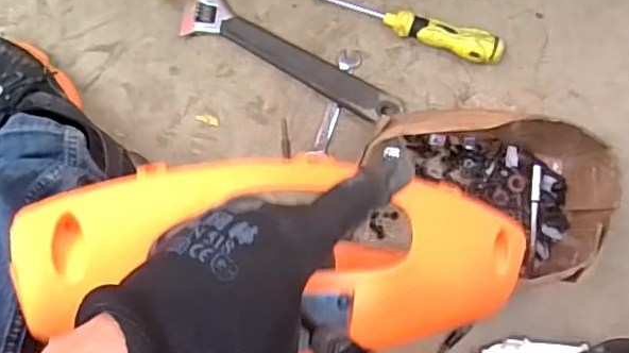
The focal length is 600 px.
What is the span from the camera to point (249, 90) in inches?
25.11

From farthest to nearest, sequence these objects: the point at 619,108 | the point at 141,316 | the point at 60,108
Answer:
1. the point at 619,108
2. the point at 60,108
3. the point at 141,316

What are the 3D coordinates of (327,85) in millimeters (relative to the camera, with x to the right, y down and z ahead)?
(13, -94, 625)

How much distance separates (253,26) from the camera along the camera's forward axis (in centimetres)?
63.0

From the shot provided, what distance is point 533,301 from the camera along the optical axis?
58.0 cm

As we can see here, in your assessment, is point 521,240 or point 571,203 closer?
point 521,240

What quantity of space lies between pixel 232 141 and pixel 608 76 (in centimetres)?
38.6

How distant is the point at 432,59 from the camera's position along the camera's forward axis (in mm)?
628

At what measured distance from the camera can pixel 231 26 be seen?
0.630 metres

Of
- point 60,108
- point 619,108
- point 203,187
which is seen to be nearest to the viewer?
point 203,187

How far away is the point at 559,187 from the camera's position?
1.937 feet

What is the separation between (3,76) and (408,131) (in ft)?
1.298

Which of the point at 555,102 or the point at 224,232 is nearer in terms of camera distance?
the point at 224,232

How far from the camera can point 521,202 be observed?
58.7 cm

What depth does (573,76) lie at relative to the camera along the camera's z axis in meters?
0.612

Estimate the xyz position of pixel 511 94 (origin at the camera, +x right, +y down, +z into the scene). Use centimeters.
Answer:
(19.9, -8.3, 61.7)

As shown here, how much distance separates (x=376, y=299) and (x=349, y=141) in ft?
0.972

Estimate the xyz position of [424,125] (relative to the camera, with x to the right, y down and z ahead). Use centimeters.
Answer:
(9.5, -4.4, 52.7)

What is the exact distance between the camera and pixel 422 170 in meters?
0.610

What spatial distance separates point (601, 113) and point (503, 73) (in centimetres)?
10.2

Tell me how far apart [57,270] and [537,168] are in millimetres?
452

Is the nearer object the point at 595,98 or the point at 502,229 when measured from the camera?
the point at 502,229

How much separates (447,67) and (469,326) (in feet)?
0.857
